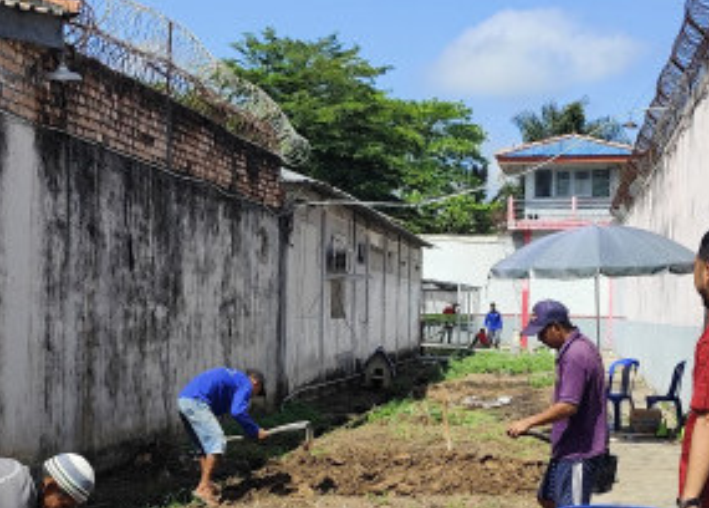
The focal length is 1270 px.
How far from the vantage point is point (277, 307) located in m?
18.8

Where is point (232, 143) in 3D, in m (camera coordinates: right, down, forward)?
(-1.53, -1.37, 16.16)

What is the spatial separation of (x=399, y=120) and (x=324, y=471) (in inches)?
1330

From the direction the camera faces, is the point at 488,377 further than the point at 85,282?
Yes

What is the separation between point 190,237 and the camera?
1441 cm

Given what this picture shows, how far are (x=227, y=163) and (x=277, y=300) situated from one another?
129 inches

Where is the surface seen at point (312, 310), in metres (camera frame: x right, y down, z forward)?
(-0.71, 0.95, 21.36)

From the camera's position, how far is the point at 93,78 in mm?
11516

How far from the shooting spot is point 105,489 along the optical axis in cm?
1087

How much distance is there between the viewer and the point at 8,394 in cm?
981

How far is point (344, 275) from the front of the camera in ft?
77.3

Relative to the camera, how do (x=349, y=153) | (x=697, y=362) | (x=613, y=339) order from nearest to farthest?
(x=697, y=362) < (x=613, y=339) < (x=349, y=153)

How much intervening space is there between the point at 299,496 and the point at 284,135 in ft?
30.4

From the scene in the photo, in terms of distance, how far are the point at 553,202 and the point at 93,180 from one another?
38.8 metres

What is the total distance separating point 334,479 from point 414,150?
112ft

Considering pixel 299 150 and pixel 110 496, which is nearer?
pixel 110 496

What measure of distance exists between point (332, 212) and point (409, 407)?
4559 millimetres

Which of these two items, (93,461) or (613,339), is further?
(613,339)

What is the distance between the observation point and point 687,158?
17126 mm

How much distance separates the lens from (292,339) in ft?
64.5

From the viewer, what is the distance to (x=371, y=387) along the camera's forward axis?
23617 millimetres

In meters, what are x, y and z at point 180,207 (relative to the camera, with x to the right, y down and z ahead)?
(-1.91, -0.49, 14.06)

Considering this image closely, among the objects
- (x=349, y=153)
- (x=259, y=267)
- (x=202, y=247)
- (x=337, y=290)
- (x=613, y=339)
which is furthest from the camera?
(x=349, y=153)
